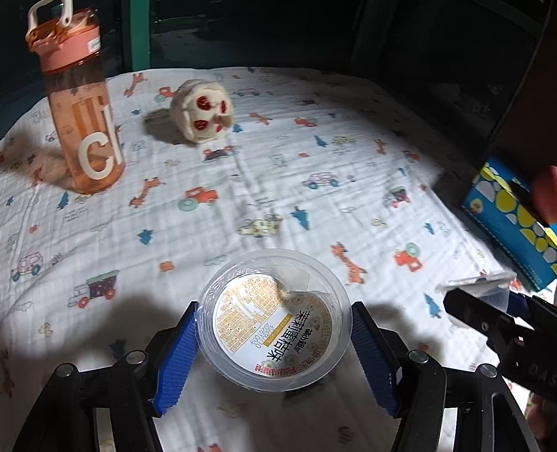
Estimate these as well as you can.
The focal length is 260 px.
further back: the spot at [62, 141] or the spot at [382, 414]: spot at [62, 141]
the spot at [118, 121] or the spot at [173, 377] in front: spot at [173, 377]
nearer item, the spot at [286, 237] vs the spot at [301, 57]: spot at [286, 237]
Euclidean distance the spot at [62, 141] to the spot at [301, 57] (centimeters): 57.8
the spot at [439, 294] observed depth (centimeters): 24.2
